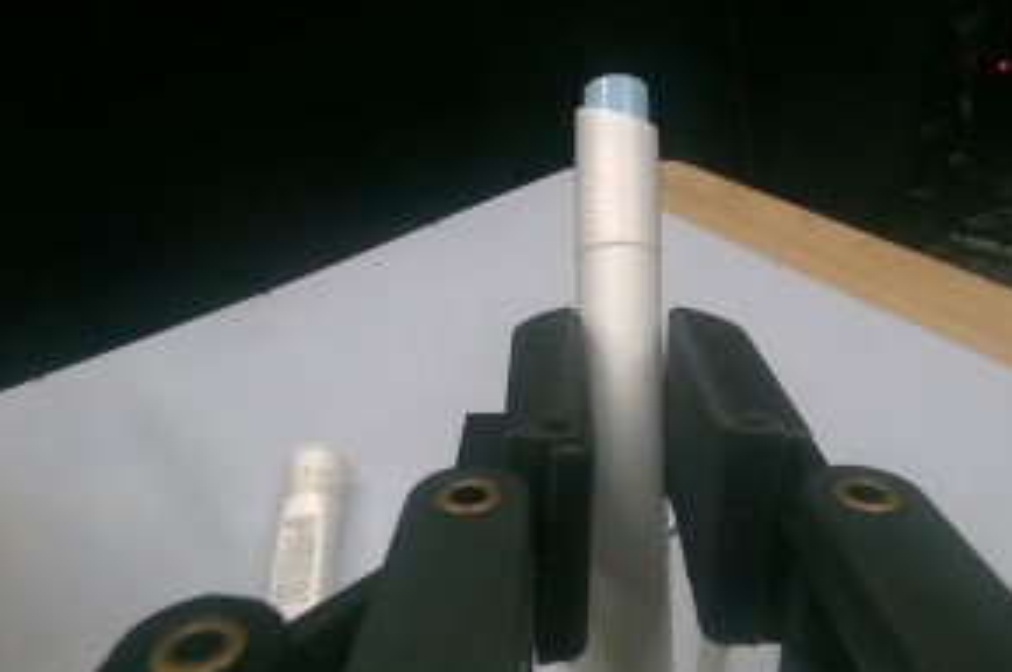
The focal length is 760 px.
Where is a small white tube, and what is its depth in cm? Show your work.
Pixel: (302, 575)
Edge pixels: (282, 529), (338, 534)
Span in the image = √((338 - 282)² + (534 - 529)²) = 56 px
Physical span ≈ 2.1 cm
Depth = focal length × physical span / span in the image = 760 × 2.1 / 56 = 28.5 cm
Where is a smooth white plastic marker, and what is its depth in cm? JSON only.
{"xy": [621, 670], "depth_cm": 8.2}
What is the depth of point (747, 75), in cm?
142.1
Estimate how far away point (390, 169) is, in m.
0.864
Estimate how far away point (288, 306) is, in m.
0.459
